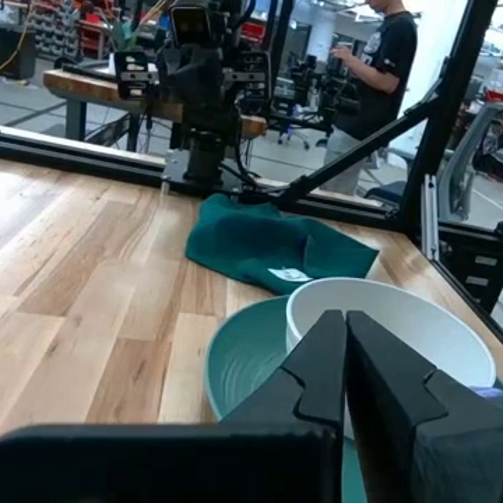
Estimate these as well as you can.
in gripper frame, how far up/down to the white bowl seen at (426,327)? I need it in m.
Down by 0.132 m.

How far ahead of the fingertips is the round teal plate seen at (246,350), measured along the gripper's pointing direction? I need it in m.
Approximately 0.226 m.

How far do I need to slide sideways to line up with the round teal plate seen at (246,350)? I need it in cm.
Left by 6.3 cm.

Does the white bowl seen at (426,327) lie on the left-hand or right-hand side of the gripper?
Right.

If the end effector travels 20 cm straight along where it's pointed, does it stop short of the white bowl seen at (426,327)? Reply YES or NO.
YES.

